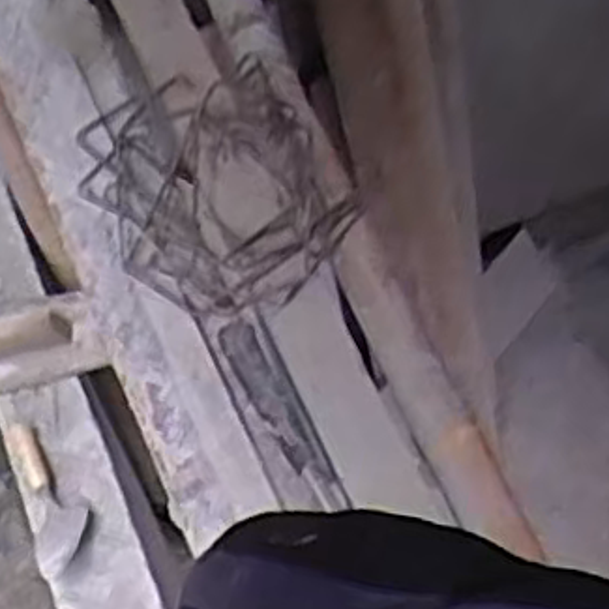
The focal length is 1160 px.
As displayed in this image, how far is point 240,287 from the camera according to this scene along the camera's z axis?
1.14 meters

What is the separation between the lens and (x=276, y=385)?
3.499ft

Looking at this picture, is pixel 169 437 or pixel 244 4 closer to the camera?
pixel 169 437

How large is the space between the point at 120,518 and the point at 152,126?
1.982 feet

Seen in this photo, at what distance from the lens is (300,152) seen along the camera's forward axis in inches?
48.37

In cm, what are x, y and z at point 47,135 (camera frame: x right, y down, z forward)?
(-26.9, -17.6, 123.6)

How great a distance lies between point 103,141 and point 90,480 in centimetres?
59.4

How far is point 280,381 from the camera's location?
1069 mm

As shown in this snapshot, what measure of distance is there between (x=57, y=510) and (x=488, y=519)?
75.2 cm

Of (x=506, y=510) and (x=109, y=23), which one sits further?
(x=109, y=23)

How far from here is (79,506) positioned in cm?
159.8

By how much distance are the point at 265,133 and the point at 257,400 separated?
32.0 centimetres

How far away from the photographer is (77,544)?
155.2cm

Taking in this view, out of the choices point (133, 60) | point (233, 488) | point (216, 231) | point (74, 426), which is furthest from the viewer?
point (74, 426)

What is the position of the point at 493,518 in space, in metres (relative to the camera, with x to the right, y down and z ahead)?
(0.169, 0.191, 1.021)

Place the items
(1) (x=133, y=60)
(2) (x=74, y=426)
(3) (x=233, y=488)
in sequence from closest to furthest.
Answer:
(3) (x=233, y=488) → (1) (x=133, y=60) → (2) (x=74, y=426)

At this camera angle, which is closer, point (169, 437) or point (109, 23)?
point (169, 437)

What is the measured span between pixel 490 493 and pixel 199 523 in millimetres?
265

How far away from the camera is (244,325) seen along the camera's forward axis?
1.12 meters

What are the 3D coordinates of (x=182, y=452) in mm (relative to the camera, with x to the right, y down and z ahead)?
(-112, 136, 1057)

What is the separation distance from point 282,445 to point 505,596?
53.1 centimetres

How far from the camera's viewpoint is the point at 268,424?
3.438ft

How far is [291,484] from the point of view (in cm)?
102.3
